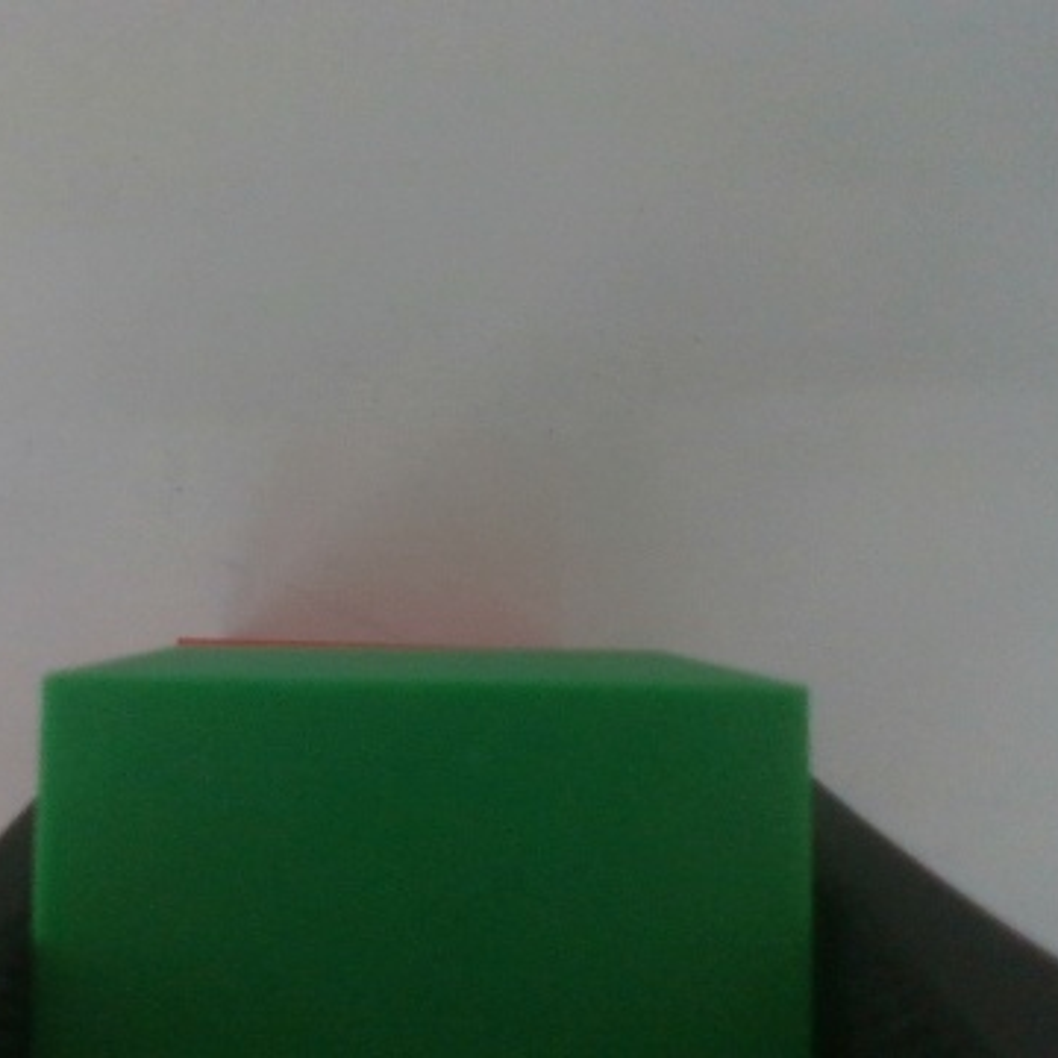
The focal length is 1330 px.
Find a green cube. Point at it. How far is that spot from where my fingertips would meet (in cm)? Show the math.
Where the fingertips would meet: pixel (428, 876), depth ≈ 11.9 cm
Green cube: pixel (401, 850), depth ≈ 9.1 cm
Ahead = object depth − fingertip depth = 9.1 − 11.9 = -2.8 cm
Right of the fingertips ≈ -0.3 cm
Down from the fingertips ≈ -0.9 cm
Straight-line distance = √(ahead² + right² + down²) = √((-2.8)² + (-0.3)² + (-0.9)²) = 3.0 cm
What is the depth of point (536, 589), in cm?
18.8
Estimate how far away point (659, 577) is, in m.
0.190
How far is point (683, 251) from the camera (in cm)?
19.6
